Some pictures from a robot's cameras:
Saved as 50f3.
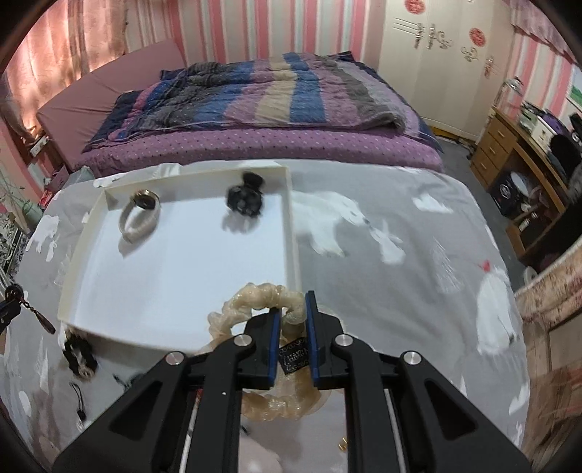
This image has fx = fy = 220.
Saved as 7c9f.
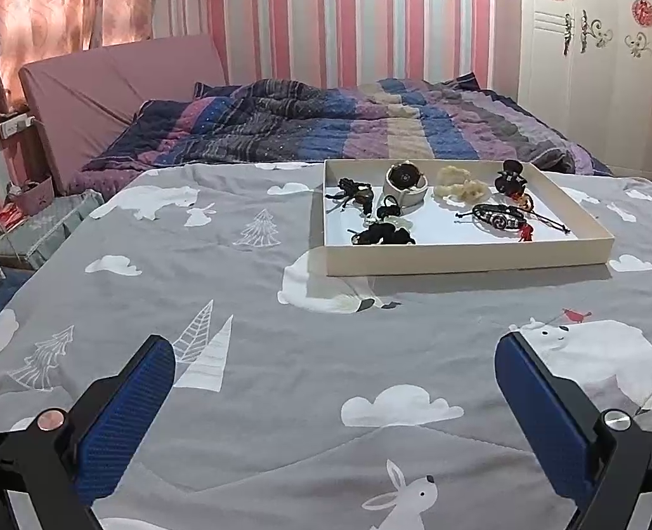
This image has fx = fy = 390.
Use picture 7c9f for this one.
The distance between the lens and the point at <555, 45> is 195.6 centimetres.
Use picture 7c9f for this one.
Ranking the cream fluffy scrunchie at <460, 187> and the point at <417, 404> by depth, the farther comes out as the cream fluffy scrunchie at <460, 187>.
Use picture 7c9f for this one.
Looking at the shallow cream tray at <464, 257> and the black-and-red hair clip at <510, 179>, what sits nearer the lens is the shallow cream tray.
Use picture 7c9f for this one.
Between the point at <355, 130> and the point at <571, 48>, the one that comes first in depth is the point at <355, 130>.
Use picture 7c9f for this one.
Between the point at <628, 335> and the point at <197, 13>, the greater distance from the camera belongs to the point at <197, 13>.
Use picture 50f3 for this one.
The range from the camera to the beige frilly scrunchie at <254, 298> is 10.0 centimetres.
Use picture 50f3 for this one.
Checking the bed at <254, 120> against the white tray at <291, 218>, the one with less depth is the white tray.
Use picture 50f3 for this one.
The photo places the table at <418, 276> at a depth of 24.3 centimetres.
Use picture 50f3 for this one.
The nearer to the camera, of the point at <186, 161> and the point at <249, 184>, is the point at <249, 184>.
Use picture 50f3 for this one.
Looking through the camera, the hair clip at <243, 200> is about 27.3 centimetres away.
